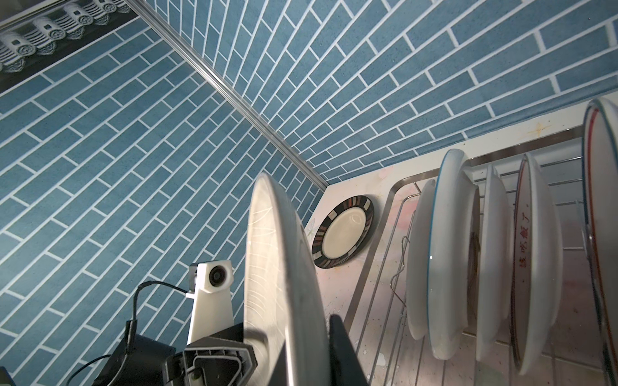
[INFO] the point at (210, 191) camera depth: 0.736 metres
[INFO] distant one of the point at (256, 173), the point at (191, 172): The point at (256, 173)
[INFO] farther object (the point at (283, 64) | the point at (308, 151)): The point at (308, 151)
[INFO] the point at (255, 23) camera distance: 0.555 metres
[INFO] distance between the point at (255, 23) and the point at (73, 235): 0.685 metres
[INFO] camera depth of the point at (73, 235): 0.549 metres
